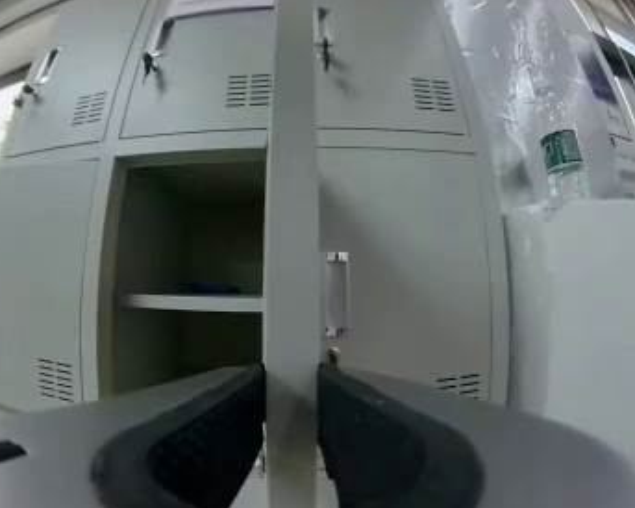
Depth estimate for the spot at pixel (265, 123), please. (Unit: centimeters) Approximately 36.7 centimeters.
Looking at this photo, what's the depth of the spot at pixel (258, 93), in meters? Approximately 0.371 meters.
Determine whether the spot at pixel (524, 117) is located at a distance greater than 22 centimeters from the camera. Yes.
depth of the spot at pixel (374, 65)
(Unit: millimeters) Approximately 388 millimeters.
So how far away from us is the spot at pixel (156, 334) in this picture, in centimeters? Approximately 46.9 centimeters.
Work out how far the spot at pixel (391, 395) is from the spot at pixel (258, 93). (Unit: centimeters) Approximately 41.8 centimeters.
